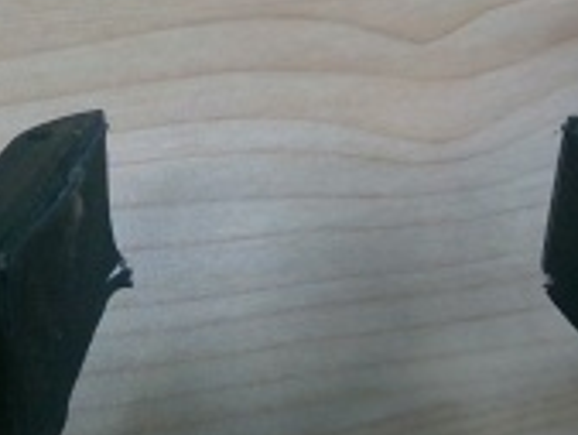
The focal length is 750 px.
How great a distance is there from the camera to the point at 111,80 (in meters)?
0.15

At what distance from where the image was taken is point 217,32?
0.510 feet

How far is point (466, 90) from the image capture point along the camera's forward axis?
5.97 inches

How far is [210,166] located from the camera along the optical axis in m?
0.14

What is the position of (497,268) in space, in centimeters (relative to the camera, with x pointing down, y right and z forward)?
(0.9, 3.7, 13.5)

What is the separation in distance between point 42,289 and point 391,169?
0.08m

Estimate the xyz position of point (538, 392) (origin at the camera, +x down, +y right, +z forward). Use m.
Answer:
(0.028, 0.041, 0.126)

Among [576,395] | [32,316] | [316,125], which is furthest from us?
[316,125]

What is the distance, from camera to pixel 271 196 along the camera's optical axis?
14.0 centimetres

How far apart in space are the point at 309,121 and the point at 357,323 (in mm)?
41

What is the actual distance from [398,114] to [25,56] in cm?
7.8

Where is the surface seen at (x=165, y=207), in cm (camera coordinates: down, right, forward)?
(-0.2, -2.3, 13.8)

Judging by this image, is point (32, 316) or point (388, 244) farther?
point (388, 244)

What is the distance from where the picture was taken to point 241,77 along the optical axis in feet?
0.49

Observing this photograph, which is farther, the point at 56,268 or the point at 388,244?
the point at 388,244

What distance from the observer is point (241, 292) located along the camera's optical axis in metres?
0.13

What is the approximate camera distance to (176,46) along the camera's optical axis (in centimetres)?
15.4

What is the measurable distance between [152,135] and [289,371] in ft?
0.17

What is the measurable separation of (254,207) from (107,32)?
0.170 ft

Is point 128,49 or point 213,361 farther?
point 128,49

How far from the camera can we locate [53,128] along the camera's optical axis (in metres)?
0.09

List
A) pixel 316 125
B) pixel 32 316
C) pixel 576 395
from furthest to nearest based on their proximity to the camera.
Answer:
pixel 316 125 → pixel 576 395 → pixel 32 316
